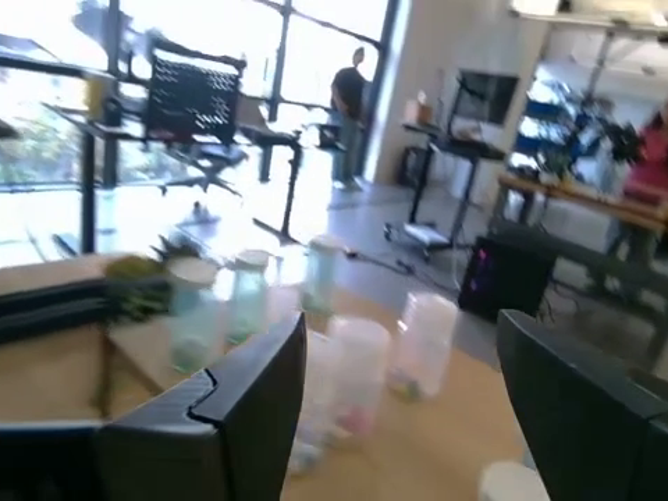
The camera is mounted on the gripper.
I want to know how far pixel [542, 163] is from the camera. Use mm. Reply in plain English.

Pixel [542, 163] sits 3065 millimeters from the camera.

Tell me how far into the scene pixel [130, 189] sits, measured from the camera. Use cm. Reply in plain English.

Looking through the camera, pixel [130, 189] is about 367.1 centimeters away.

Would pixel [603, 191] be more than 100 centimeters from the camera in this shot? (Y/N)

Y

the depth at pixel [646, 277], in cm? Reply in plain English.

In this image, the depth of pixel [646, 277] is roughly 242.7 centimeters.

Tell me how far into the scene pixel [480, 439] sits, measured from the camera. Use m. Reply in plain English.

The z-distance from the camera to pixel [480, 439] is 0.262 meters.

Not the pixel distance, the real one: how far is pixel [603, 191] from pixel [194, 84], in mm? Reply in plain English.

Taking depth into account, pixel [603, 191] and pixel [194, 84] are 2428 millimeters apart.

